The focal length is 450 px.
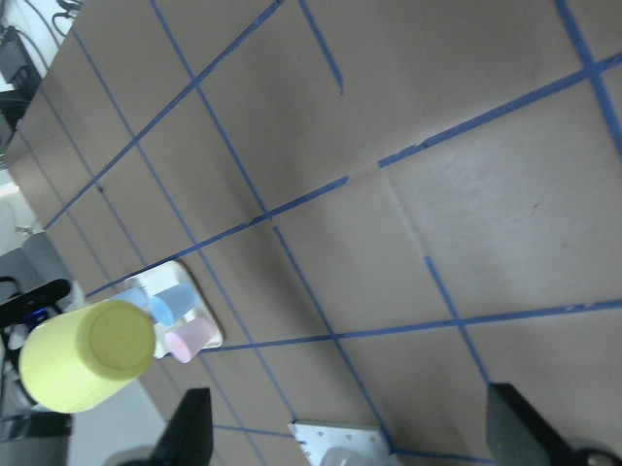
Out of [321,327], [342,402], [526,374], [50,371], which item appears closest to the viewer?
[50,371]

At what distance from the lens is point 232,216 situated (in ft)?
2.629

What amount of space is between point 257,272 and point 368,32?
46.6 centimetres

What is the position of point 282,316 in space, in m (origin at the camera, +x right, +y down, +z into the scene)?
(-0.057, 0.157, 0.843)

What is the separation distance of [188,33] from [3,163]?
1.004m

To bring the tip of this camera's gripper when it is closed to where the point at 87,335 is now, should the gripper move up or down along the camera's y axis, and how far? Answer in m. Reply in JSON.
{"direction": "down", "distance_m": 0.033}

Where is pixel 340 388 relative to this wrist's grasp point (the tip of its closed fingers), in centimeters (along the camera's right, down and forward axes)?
(3.9, 22.8, 66.9)

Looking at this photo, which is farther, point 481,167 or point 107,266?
point 107,266

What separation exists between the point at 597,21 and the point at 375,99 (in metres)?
0.232

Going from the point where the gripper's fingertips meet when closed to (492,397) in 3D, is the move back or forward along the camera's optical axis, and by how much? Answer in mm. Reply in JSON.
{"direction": "back", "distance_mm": 19}

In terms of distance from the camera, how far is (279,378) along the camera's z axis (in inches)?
36.93

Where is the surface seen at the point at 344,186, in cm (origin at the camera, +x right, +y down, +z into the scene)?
(4.4, -6.4, 62.6)

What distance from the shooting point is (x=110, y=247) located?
45.37 inches

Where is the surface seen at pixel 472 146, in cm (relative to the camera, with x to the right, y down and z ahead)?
(17.6, -9.6, 49.8)

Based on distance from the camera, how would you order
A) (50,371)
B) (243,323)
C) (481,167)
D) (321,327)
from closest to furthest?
1. (50,371)
2. (481,167)
3. (321,327)
4. (243,323)

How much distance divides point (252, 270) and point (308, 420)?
354mm

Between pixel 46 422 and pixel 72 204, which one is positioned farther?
pixel 72 204

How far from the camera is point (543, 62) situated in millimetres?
425

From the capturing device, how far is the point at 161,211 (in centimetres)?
93.4

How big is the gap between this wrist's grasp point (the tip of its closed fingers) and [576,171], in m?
0.399

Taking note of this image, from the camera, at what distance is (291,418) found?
3.216 ft

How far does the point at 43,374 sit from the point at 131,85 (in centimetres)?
57.5

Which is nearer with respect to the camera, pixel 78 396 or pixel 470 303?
pixel 78 396

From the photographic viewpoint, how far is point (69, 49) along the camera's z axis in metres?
0.888

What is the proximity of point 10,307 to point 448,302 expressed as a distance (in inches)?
20.61

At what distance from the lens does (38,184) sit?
1257mm

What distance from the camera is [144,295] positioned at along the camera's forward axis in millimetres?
1142
